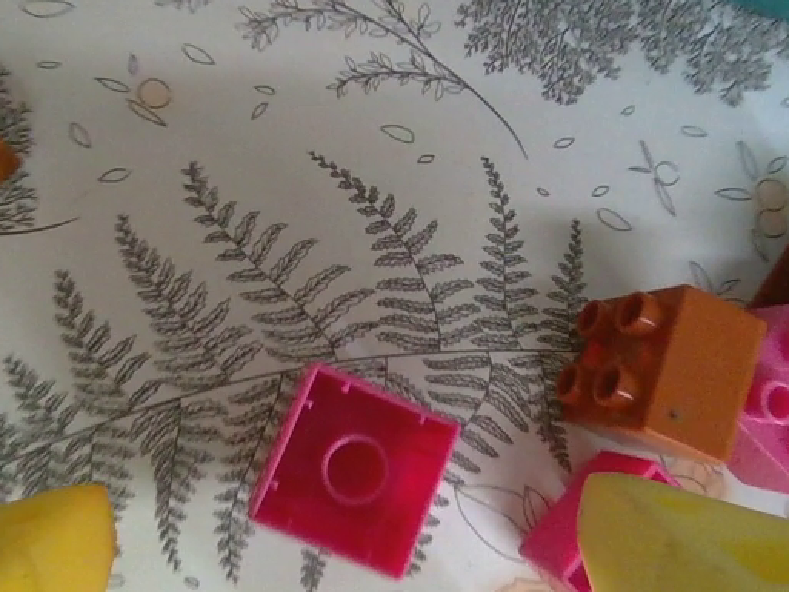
Suppose a toy car drives from the orange lego @ (662, 374) straight to the photo's right side. Does it have to cross the middle of the photo?
no
If this photo were flipped horizontally, left to right, would the orange lego @ (662, 374) be on the left or right side of the magenta pink lego @ (351, 477)?
left
